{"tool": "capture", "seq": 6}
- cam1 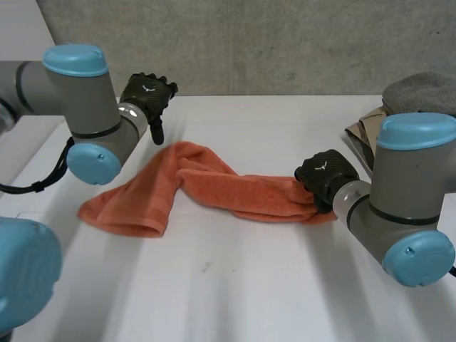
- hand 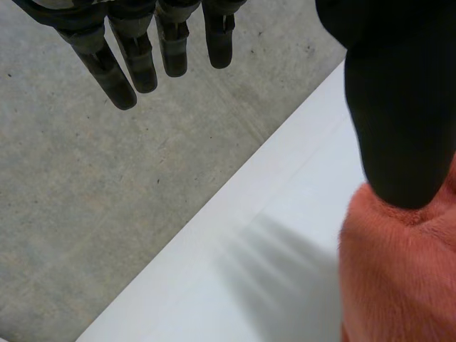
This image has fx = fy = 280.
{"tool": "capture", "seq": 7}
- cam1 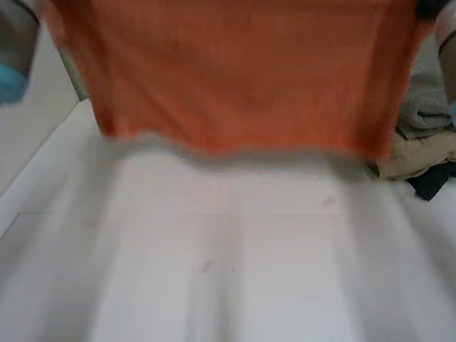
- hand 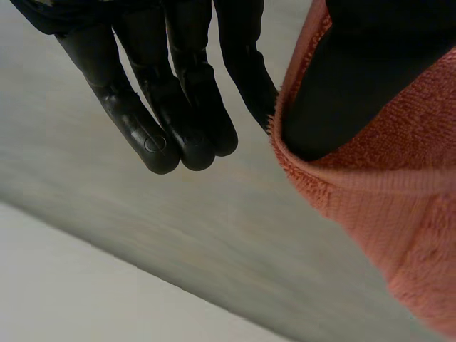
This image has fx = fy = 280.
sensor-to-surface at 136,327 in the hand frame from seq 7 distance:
0.517m
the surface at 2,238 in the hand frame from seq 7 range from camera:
0.575m
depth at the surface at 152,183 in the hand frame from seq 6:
0.516m
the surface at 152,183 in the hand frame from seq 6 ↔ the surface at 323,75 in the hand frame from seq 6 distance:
0.438m
